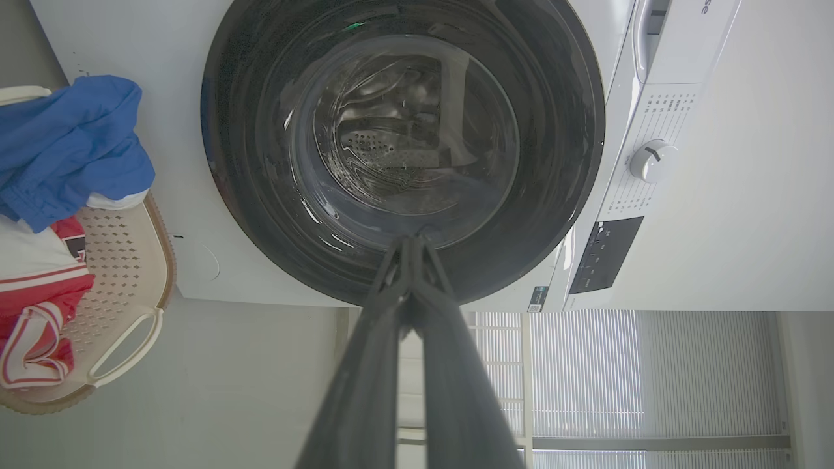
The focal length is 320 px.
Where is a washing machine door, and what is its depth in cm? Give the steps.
Pixel: (567, 130)
Edge pixels: (206, 153), (601, 153)
Apparent span = 601 − 206 = 395 px
Physical span ≈ 49.6 cm
Depth = focal length × physical span ÷ apparent span = 320 × 49.6 ÷ 395 = 40.2 cm
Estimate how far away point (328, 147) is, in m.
0.48
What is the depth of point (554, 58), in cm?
33.6
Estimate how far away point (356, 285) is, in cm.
51.5
